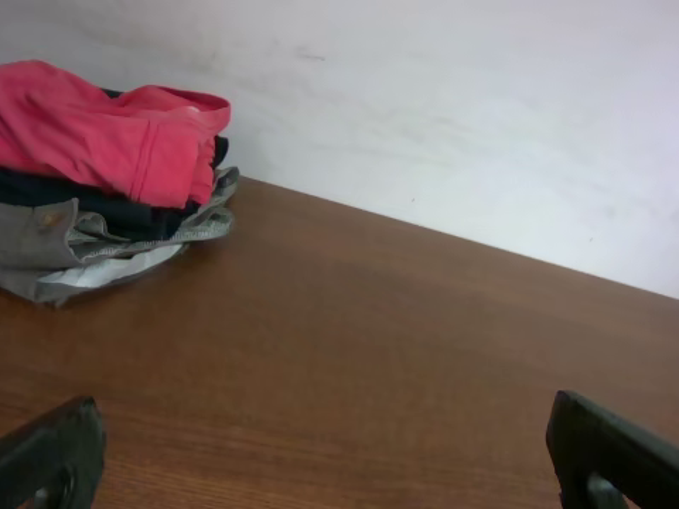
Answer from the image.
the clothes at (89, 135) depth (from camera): 13.5 inches
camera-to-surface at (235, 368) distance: 12.9 inches
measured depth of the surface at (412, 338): 16.6 inches
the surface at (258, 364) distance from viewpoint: 13.3 inches
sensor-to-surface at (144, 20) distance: 20.4 inches
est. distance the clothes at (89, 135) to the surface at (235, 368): 8.2 inches
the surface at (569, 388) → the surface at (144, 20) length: 23.4 inches
